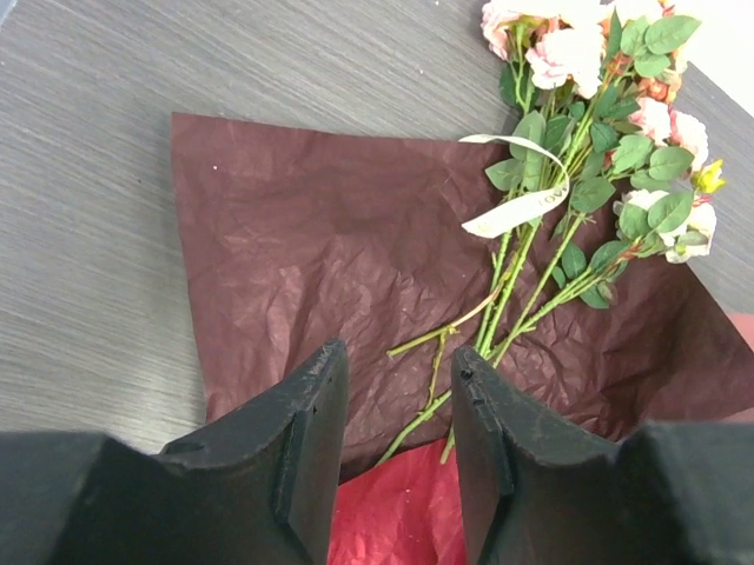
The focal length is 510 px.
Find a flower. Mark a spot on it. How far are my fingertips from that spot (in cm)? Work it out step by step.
Where the fingertips would meet: at (396, 347), depth ≈ 14.9 cm
Flower: at (566, 53), depth ≈ 46.2 cm
Forward = object depth - fingertip depth = 46.2 - 14.9 = 31.3 cm
Right of the fingertips ≈ 15.0 cm
Down from the fingertips ≈ -23.0 cm
Straight-line distance = √(forward² + right² + down²) = √(31.3² + 15.0² + (-23.0)²) = 41.6 cm
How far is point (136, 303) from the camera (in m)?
0.362
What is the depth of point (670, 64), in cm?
54.3
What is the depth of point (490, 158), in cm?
49.4
